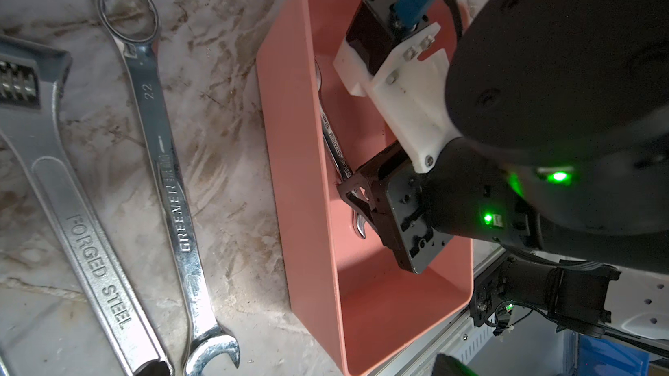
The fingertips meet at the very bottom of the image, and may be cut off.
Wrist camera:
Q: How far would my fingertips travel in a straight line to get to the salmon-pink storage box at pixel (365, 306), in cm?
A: About 17.6 centimeters
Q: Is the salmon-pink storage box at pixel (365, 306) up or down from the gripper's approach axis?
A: Down
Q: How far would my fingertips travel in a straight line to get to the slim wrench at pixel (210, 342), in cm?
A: About 13.8 centimeters
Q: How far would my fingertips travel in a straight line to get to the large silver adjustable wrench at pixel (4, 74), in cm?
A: About 19.1 centimeters
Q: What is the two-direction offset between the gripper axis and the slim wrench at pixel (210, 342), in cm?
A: 7.0 centimeters left; 8.6 centimeters down
